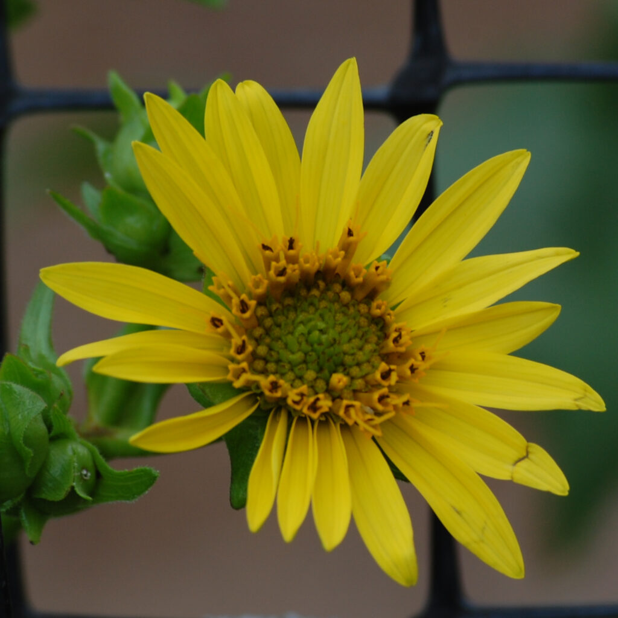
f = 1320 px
For my lab report, what is the width of the flower center? Roughly is fine. Answer: Around 3 cm.
I'd like the distance from the camera to the flower center. Roughly is fine. Answer: Around 15 cm.
distance from camera to the green leaf at pixel (42,341)? Roughly is fine. Answer: Around 15 cm.
Tell me the distance between the flower center at pixel (319,336) and the green leaf at pixel (42,341). Roughly is fine. Answer: Around 3 cm.
